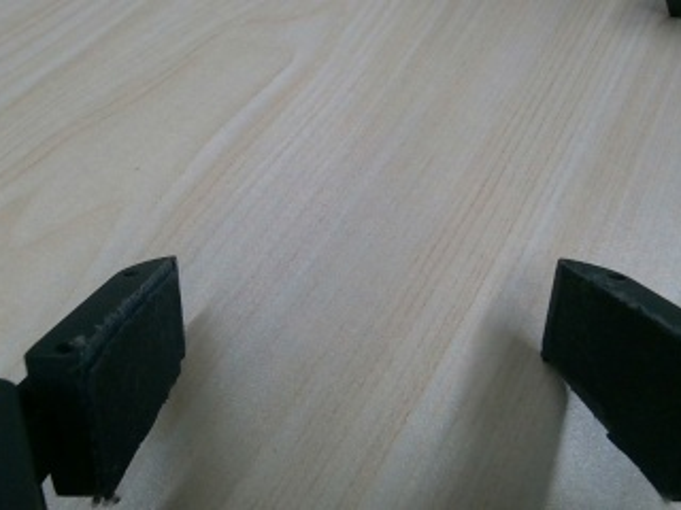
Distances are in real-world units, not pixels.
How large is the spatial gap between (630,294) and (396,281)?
50 mm

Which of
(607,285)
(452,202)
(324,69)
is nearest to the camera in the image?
(607,285)

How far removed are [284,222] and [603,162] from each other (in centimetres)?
9.2

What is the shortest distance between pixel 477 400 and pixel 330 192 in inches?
2.47

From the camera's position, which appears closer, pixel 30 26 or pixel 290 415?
pixel 290 415

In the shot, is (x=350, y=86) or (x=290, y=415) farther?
(x=350, y=86)

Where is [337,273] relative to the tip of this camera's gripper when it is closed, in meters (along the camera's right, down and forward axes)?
(-0.006, -0.003, 0.000)

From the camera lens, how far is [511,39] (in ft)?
0.516

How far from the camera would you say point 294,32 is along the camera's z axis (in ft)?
0.508

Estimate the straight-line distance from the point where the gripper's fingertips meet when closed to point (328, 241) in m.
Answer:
0.014

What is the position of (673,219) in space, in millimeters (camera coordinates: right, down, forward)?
(88, -9, 124)

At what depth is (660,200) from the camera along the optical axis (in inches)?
5.01

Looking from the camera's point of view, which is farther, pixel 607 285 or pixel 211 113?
pixel 211 113

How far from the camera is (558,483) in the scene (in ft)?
0.306

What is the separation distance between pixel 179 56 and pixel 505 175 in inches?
4.25

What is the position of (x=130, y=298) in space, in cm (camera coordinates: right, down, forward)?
(-3.3, 0.7, 7.1)

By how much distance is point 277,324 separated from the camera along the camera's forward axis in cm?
10.7

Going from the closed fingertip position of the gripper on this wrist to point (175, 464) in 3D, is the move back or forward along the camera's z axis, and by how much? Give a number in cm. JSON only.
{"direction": "back", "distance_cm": 2.2}

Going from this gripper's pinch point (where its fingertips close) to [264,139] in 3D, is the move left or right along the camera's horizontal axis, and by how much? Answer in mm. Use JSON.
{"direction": "left", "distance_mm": 27}

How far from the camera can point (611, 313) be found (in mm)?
76

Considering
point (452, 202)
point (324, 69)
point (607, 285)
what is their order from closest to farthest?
point (607, 285), point (452, 202), point (324, 69)

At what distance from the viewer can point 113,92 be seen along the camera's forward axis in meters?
0.139

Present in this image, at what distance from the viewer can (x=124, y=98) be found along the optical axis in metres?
0.138

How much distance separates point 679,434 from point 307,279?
75 mm

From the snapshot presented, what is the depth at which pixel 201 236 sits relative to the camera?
0.116m

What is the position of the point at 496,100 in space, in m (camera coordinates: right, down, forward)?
(0.048, -0.047, 0.143)

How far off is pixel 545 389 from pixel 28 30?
190 mm
